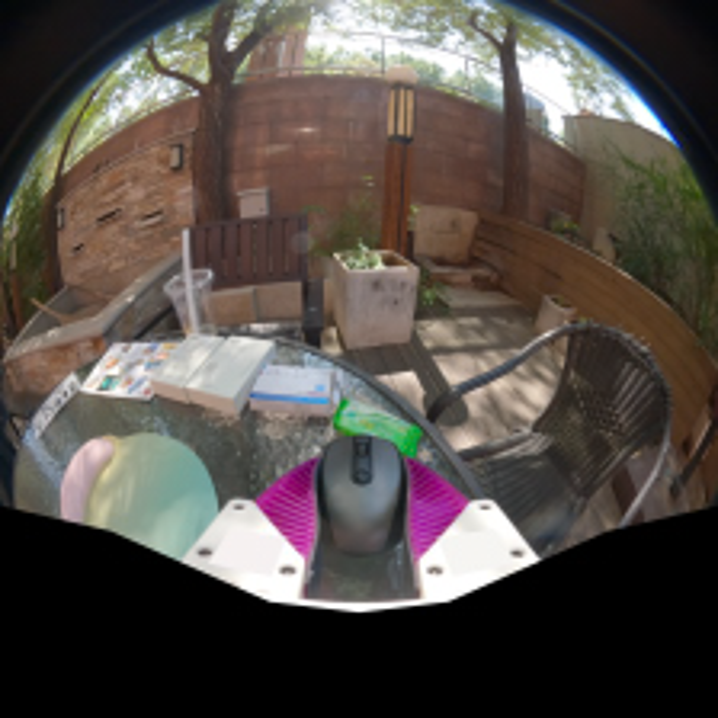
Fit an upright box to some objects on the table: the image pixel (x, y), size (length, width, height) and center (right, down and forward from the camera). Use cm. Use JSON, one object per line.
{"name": "white box", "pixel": [280, 389], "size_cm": [9.6, 6.4, 1.8], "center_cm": [-7.7, 3.8, 33.2]}

